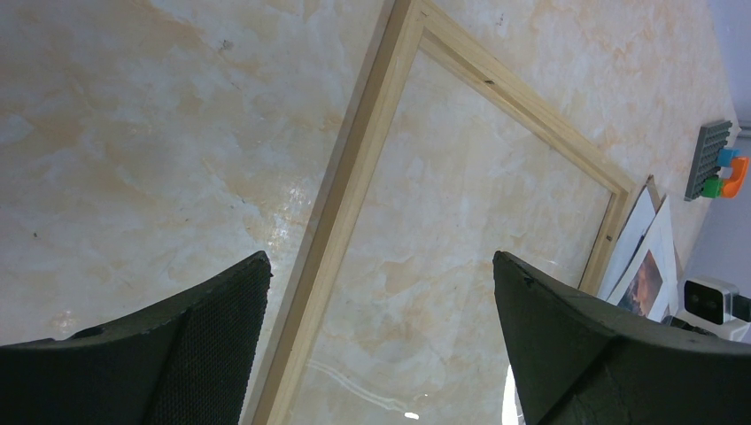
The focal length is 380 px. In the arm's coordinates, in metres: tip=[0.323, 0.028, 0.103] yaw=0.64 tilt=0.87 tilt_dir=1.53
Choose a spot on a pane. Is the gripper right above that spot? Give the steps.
Pane: pixel (476, 192)
Where the gripper would land: (288, 217)
Offset right in the image ≈ 0.163 m
Offset up in the image ≈ -0.003 m
Image right, in the arm's axes = (cos(yaw), sin(yaw)) = (cos(0.64), sin(0.64)) = (0.802, 0.597)
Image up, in the arm's axes = (-sin(yaw), cos(yaw)) = (-0.597, 0.802)
Move = offset right × image right + offset up × image up = 0.163 × (0.802, 0.597) + (-0.003) × (-0.597, 0.802) = (0.133, 0.095) m
Target = tip + move = (0.323, 0.028) + (0.133, 0.095) = (0.456, 0.123) m
Length of the move = √(0.133² + 0.095²) = 0.163 m
Lined up (within 0.02 m)? 0.163 ≥ 0.02, so no
